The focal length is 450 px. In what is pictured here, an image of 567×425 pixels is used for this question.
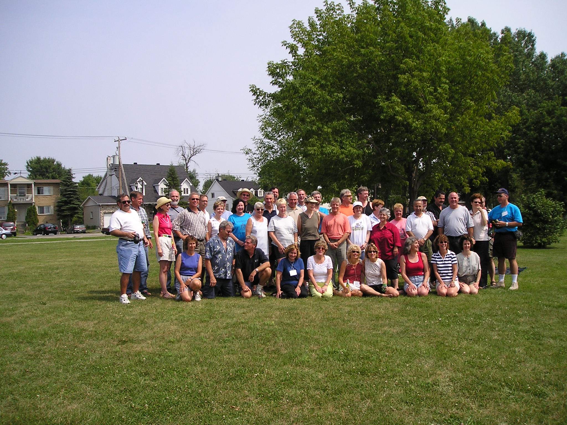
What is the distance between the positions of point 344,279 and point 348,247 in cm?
64

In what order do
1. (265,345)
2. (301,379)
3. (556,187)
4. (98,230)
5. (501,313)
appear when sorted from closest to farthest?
(301,379)
(265,345)
(501,313)
(556,187)
(98,230)

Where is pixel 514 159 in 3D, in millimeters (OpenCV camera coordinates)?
(17306, -3976, 33938)

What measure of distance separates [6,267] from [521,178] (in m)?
32.4

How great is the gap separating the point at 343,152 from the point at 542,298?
35.3ft

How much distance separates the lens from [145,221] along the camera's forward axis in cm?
888

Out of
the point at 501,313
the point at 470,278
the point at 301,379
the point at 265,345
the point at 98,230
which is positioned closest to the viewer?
the point at 301,379

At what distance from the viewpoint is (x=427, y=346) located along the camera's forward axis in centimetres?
497

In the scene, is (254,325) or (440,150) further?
(440,150)

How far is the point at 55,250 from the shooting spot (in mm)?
21594

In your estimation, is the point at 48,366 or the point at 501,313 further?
the point at 501,313

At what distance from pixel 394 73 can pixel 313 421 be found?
16479 millimetres

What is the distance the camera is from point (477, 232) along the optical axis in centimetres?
858

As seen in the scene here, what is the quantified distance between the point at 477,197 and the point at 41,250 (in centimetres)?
2022

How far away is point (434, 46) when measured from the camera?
1736 centimetres

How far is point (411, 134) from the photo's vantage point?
57.8 feet

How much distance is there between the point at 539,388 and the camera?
12.8 ft

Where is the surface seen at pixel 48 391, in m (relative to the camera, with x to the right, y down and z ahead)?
(-2.07, 1.57, 3.98)

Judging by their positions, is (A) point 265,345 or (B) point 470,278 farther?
(B) point 470,278

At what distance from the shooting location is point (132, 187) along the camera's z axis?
6069 centimetres

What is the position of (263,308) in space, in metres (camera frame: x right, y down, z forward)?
(-0.31, 1.47, 6.96)

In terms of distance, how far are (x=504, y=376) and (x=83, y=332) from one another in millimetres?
4777

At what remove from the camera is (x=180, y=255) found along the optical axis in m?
7.85
